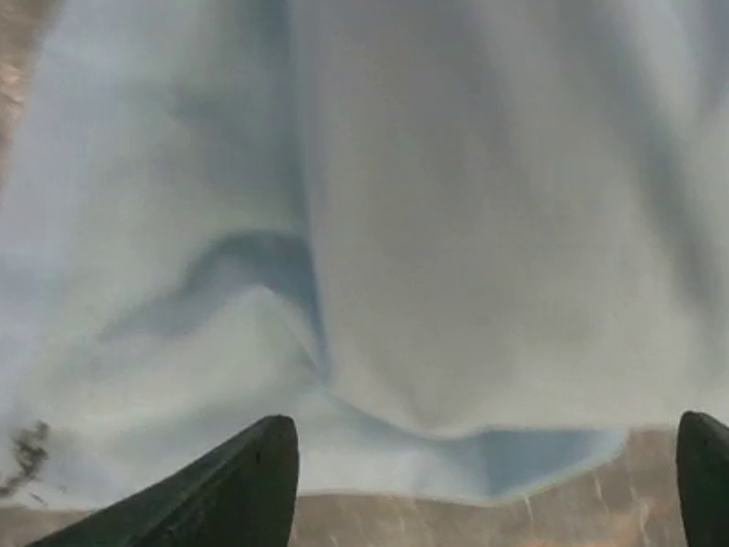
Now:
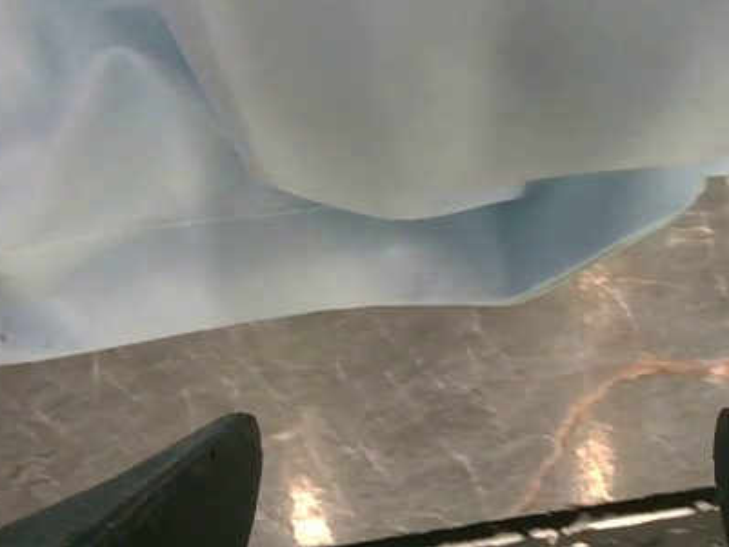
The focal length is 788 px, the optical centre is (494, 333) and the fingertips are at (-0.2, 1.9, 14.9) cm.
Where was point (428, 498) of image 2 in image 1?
out of view
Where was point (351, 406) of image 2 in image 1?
out of view
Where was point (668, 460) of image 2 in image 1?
out of view
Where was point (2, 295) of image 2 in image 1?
[71, 450]
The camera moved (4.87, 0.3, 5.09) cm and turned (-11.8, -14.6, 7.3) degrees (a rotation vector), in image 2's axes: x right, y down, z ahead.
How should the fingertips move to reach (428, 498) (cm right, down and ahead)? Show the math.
Same point in image 1: out of view, so can't triangulate
Depth ≈ 23.5 cm
Right of the camera = (x - centre x) · depth / focal length = (428 - 494) · 23.5 / 788 = -2.0 cm
Down from the camera = (y - centre y) · depth / focal length = (498 - 333) · 23.5 / 788 = 4.9 cm
From the fingertips = (right, down, depth) - fingertips = (-2.0, 4.9, 23.5) - (-0.2, 1.9, 14.9) = (-1.8, 3.0, 8.6) cm
If I closed now, would that point be between the fingertips? no
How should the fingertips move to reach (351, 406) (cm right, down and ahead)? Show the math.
Same point in image 1: out of view, so can't triangulate
Depth ≈ 21.6 cm
Right of the camera = (x - centre x) · depth / focal length = (351 - 494) · 21.6 / 788 = -3.9 cm
Down from the camera = (y - centre y) · depth / focal length = (406 - 333) · 21.6 / 788 = 2.0 cm
From the fingertips = (right, down, depth) - fingertips = (-3.9, 2.0, 21.6) - (-0.2, 1.9, 14.9) = (-3.7, 0.1, 6.7) cm
If I closed now, would that point be between the fingertips? no
